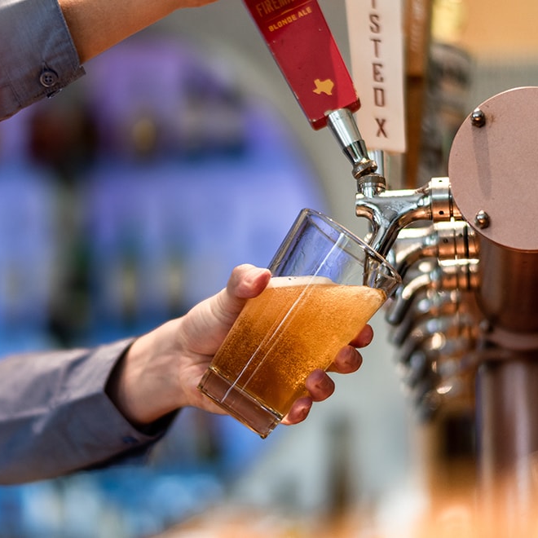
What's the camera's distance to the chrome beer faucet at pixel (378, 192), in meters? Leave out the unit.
0.99
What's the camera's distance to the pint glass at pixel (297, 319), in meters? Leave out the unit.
0.99
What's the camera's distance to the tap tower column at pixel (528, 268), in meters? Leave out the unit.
0.97
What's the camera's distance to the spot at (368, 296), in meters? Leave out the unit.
0.98
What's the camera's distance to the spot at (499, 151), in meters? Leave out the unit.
0.89
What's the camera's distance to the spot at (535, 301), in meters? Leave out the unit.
1.02
